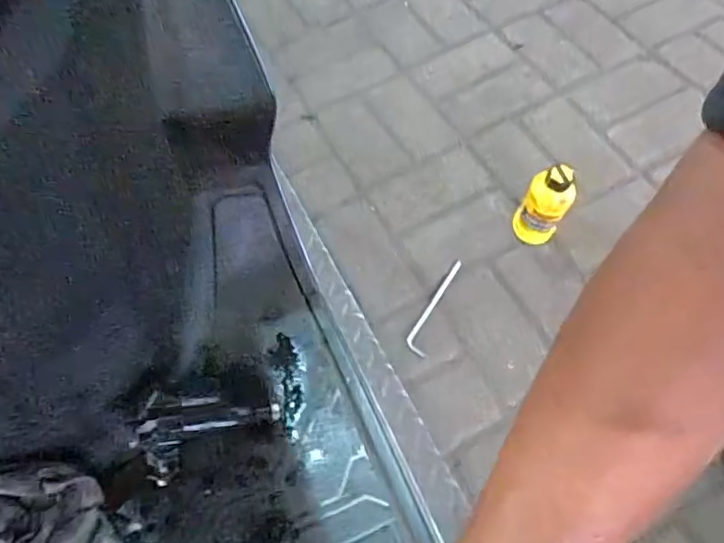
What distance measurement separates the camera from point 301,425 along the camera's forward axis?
1.329ft

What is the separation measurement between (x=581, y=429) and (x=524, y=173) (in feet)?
2.536

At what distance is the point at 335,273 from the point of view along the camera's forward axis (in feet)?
2.836

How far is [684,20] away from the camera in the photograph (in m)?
1.080

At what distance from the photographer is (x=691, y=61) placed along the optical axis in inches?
40.40

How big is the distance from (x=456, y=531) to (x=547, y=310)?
1.144 feet

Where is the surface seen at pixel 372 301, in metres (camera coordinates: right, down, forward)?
(0.017, 0.045, 0.844)

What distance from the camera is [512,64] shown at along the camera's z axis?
1053 mm

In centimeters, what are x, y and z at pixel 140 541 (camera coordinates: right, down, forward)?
(-14.5, 17.7, 36.5)

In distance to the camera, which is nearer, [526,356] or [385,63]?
[526,356]

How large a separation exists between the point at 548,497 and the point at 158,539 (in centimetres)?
26.5

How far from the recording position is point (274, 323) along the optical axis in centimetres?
45.1

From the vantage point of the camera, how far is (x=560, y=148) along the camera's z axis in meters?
0.958

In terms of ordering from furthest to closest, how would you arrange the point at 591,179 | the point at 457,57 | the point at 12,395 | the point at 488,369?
the point at 457,57
the point at 591,179
the point at 488,369
the point at 12,395

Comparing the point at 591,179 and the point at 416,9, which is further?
the point at 416,9

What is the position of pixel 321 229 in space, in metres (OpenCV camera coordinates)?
(-0.068, -0.070, 0.898)

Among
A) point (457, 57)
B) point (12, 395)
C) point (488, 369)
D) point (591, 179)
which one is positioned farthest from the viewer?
point (457, 57)

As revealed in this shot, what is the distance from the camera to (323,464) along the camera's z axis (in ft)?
1.289

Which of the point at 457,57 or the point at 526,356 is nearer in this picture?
the point at 526,356

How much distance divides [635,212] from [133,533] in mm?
854

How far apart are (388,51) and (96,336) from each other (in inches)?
35.19

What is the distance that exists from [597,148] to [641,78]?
20.0 centimetres

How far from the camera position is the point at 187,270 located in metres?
0.442
